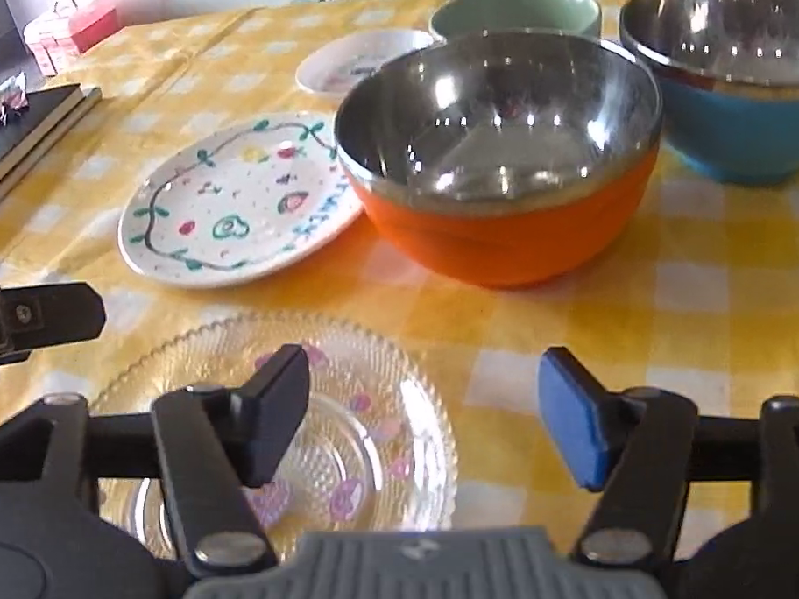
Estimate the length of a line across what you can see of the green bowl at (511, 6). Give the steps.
Physical size ≈ 10.2 cm
Opposite edges: (432, 13), (600, 11)
Size in the image = √((600 − 432)² + (13 − 11)²) = 168 px
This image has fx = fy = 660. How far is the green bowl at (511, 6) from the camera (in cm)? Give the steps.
Depth = focal length × physical size / size in the image = 660 × 10.2 / 168 = 40.1 cm
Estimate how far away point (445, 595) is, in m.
0.05
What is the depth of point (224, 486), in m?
0.07
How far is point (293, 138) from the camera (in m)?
0.40
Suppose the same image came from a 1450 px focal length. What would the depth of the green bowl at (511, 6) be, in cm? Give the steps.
Depth = focal length × physical size / size in the image = 1450 × 10.2 / 168 = 88.0 cm
